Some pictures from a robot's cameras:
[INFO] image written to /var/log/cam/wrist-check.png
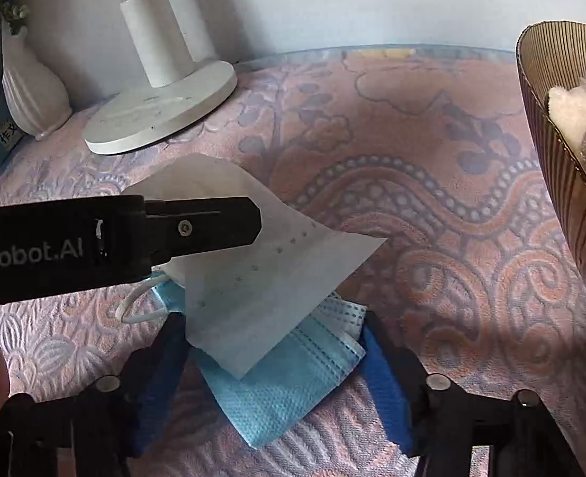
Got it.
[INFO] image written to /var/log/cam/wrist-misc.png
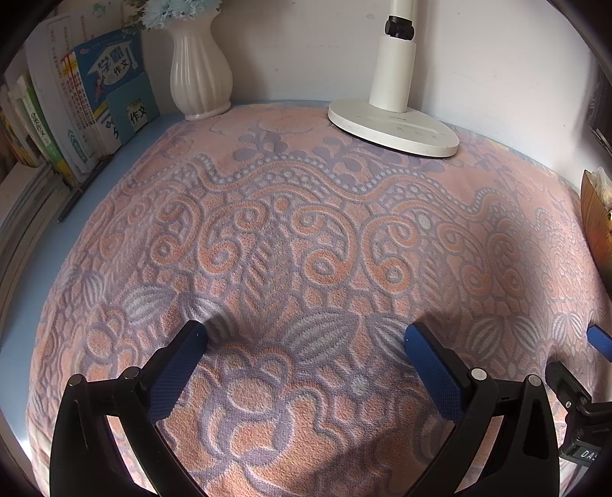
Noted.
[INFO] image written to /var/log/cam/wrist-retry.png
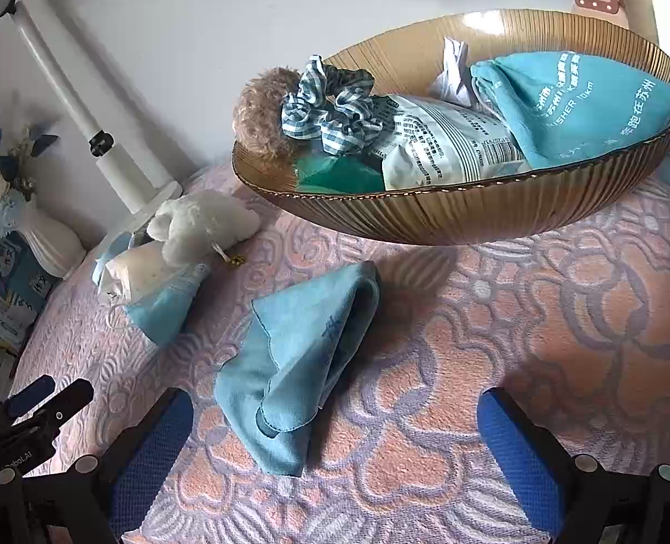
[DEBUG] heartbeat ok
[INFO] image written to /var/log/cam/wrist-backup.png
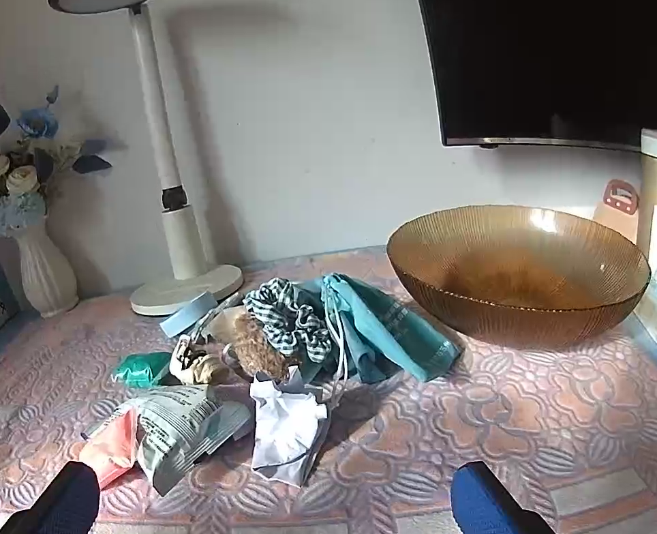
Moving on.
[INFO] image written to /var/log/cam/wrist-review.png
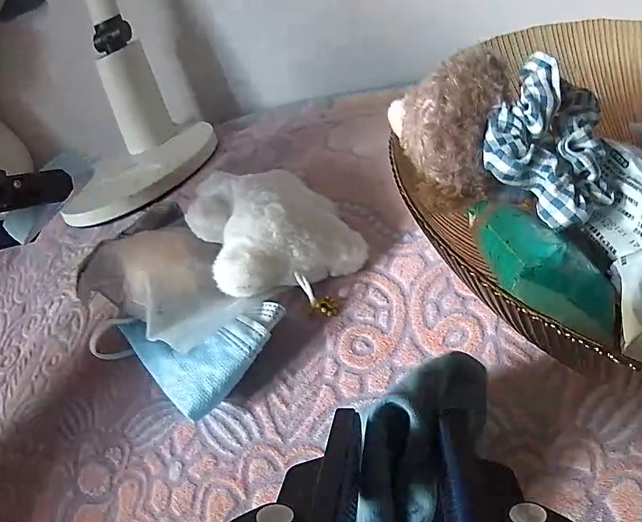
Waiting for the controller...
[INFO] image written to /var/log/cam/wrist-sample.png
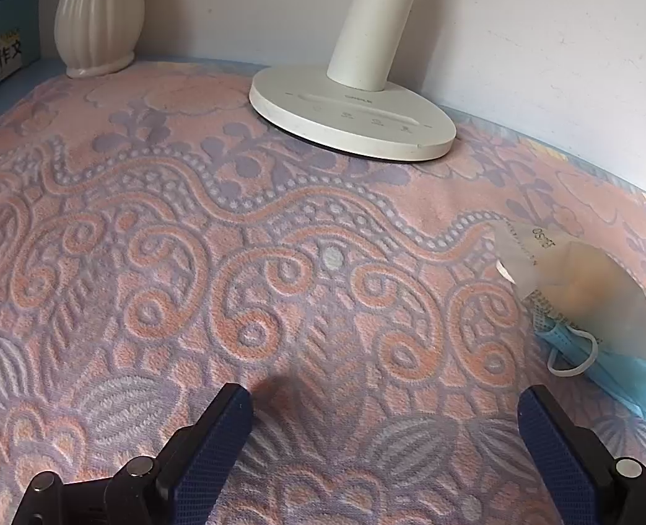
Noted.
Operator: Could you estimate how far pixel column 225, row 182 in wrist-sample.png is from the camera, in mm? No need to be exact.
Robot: 185 mm
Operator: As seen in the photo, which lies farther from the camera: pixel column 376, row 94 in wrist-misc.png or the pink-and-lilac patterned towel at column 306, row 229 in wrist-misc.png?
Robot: pixel column 376, row 94 in wrist-misc.png
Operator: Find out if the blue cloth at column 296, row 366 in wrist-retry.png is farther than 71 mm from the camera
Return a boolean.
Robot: true
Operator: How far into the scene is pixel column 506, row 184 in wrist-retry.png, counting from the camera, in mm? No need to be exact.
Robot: 74 mm
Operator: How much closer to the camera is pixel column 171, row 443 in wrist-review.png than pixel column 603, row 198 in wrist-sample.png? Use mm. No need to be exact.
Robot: 83 mm
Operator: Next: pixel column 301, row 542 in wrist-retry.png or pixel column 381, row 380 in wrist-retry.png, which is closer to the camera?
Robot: pixel column 301, row 542 in wrist-retry.png
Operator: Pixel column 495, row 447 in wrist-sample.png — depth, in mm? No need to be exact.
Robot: 117 mm
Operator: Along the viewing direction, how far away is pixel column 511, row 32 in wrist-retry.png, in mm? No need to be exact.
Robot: 199 mm
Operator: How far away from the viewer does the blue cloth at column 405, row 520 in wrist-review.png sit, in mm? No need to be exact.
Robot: 105 mm
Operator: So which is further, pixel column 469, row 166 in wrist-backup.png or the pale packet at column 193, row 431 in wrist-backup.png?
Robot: pixel column 469, row 166 in wrist-backup.png
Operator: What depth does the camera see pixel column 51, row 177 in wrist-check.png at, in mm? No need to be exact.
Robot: 250 mm
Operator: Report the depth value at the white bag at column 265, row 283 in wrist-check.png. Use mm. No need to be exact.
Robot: 110 mm
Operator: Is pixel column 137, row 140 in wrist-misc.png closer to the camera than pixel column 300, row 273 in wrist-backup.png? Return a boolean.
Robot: true
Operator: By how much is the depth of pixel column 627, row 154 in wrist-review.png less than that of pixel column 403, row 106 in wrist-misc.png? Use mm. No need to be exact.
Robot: 67 mm
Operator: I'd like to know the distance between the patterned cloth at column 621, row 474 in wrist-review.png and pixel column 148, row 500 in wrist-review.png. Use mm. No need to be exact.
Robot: 183 mm
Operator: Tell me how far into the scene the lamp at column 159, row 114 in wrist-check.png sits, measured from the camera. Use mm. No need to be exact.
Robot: 229 mm
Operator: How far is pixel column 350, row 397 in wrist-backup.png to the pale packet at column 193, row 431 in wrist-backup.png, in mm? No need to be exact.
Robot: 134 mm
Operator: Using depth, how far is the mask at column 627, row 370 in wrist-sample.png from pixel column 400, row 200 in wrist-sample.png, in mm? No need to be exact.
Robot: 146 mm
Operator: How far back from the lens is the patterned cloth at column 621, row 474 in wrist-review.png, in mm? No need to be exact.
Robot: 124 mm
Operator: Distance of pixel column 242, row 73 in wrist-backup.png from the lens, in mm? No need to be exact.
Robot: 575 mm
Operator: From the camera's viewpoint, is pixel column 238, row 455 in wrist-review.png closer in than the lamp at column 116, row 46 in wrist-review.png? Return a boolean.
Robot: true
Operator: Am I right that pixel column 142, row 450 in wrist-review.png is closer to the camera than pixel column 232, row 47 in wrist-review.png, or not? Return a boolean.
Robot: true
